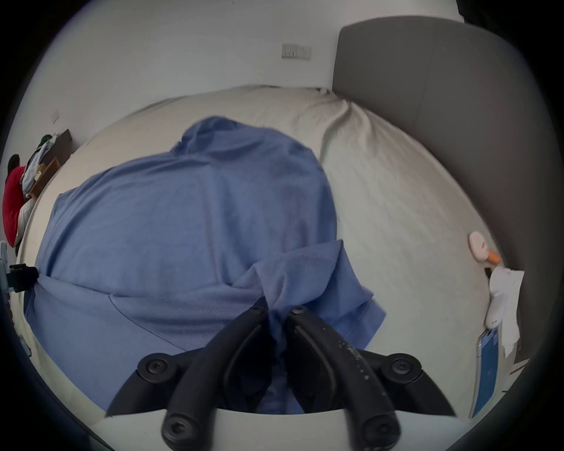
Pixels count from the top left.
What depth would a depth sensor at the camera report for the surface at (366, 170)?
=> The z-distance from the camera to the surface at (366, 170) is 0.235 m.
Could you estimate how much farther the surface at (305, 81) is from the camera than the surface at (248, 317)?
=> Along the depth axis, the surface at (305, 81) lies beyond the surface at (248, 317) by 0.720 m.
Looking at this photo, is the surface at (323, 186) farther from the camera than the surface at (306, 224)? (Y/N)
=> Y.
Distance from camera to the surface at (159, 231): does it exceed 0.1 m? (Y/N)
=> Y.
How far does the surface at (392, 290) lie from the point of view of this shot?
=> The range from the camera to the surface at (392, 290) is 0.123 m.
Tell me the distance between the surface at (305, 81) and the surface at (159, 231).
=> The 3D distance between the surface at (305, 81) and the surface at (159, 231) comes to 1.170 m.
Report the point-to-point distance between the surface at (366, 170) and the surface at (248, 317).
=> The estimated distance from the surface at (248, 317) to the surface at (366, 170) is 0.258 m.
